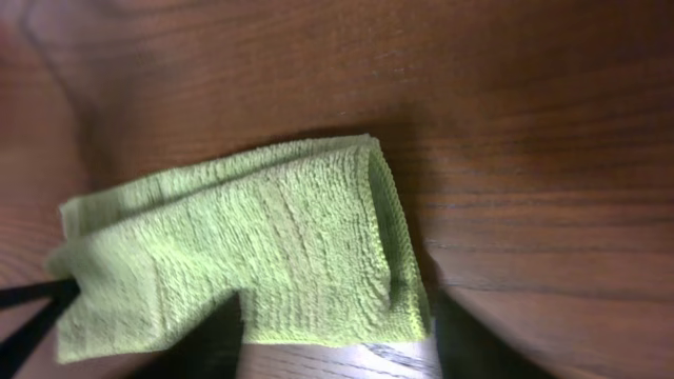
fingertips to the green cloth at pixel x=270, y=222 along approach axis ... 3 inches
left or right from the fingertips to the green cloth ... Left
